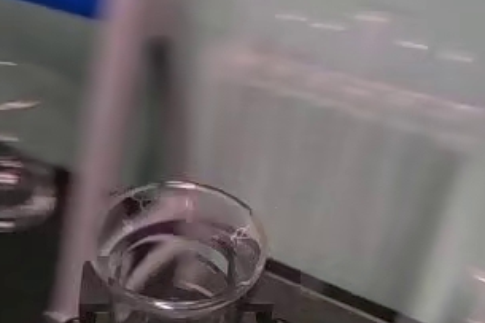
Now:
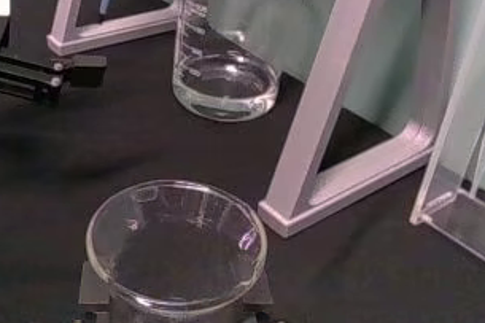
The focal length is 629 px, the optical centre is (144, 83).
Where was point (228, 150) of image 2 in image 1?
[15, 264]
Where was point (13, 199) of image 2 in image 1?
out of view
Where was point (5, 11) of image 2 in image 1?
out of view
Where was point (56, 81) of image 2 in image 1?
out of view
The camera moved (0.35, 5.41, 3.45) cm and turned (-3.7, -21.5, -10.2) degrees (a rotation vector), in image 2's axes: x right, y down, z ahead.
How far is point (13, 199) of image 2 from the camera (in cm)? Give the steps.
In image 1: out of view, so can't triangulate
Depth: about 38.9 cm
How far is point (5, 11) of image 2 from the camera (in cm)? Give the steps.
In image 1: out of view, so can't triangulate
Depth: about 33.8 cm
